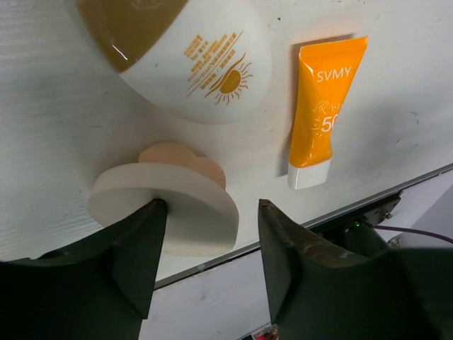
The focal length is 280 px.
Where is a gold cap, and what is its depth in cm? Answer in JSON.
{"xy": [131, 27], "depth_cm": 9.5}
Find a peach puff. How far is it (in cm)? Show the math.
Pixel: (185, 157)
Edge pixels: (107, 170), (238, 225)
Size in the image = √((238 - 107)² + (225 - 170)²) = 142 px
Actual size ≈ 7.2 cm
Depth = focal length · actual size / size in the image = 280 · 7.2 / 142 = 14.2 cm
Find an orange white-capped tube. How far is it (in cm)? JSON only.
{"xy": [322, 106], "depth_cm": 17.1}
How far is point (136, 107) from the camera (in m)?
0.141
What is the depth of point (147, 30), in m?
0.096
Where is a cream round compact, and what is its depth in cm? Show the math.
Pixel: (170, 206)
Edge pixels: (107, 170), (237, 227)
Size in the image = √((237 - 107)² + (227 - 170)²) = 142 px
Actual size ≈ 7.2 cm
Depth = focal length · actual size / size in the image = 280 · 7.2 / 142 = 14.2 cm
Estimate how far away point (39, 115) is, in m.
0.123
